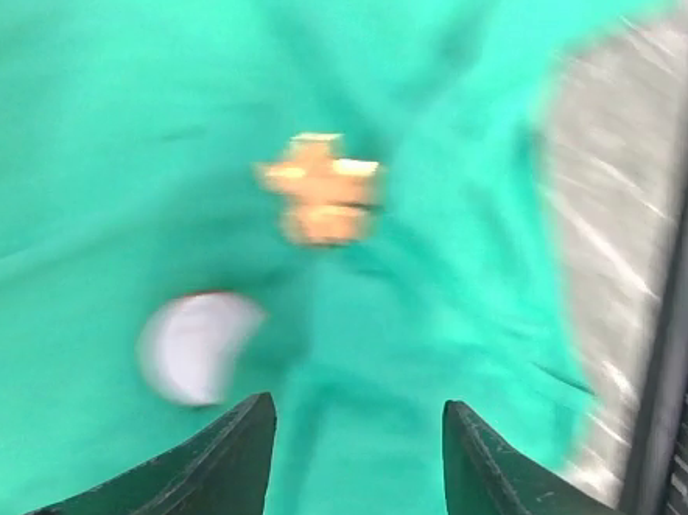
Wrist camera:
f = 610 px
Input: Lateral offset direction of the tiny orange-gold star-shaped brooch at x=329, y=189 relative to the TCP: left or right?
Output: Left!
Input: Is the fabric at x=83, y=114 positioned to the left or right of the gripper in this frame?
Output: Left, no doubt.
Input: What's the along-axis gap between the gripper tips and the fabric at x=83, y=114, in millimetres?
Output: It's 118 millimetres.
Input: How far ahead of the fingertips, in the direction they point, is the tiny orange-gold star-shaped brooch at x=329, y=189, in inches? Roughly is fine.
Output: I'd say 5 inches.
